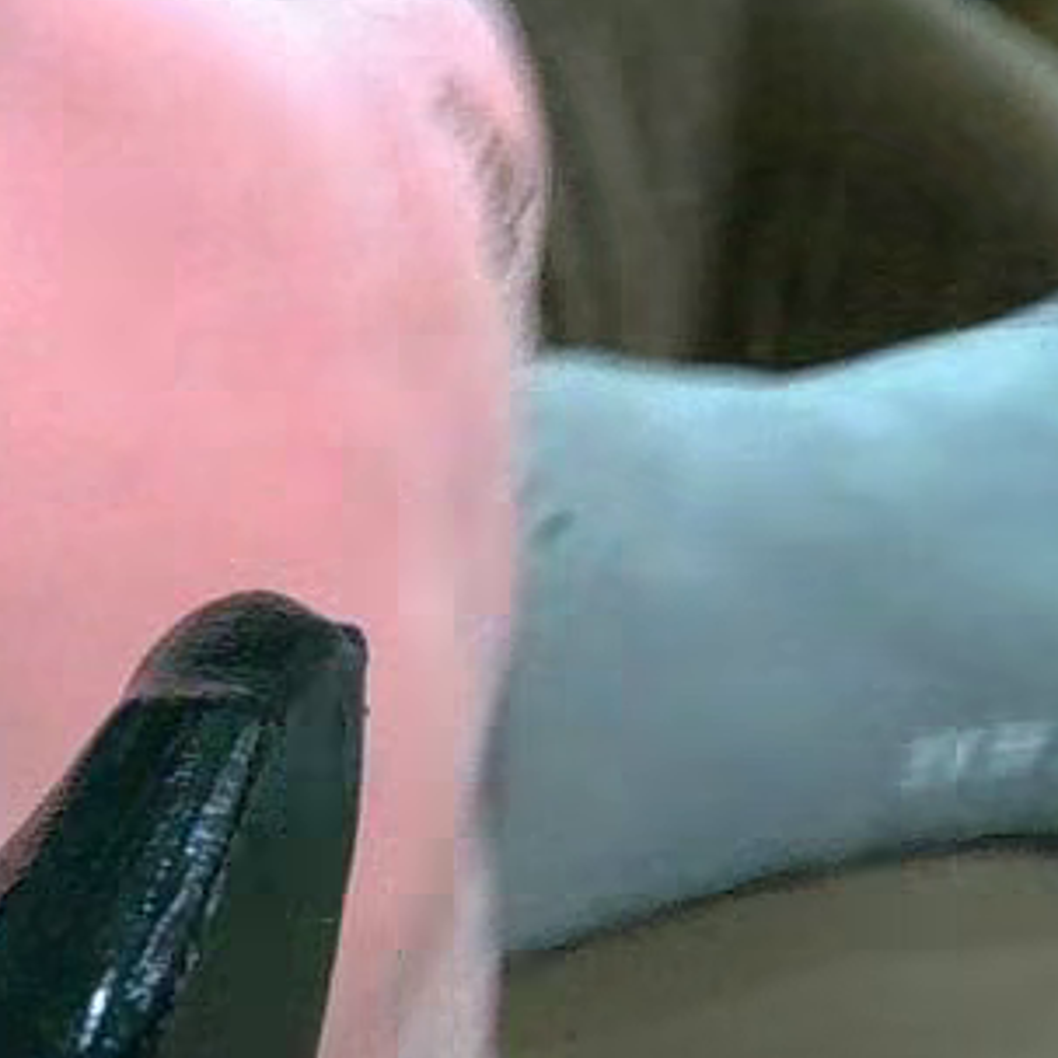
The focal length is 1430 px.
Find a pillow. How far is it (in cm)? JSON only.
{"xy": [818, 591], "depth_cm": 52.4}
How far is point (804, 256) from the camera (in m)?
0.70
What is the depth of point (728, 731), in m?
0.51
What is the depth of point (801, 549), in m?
0.53
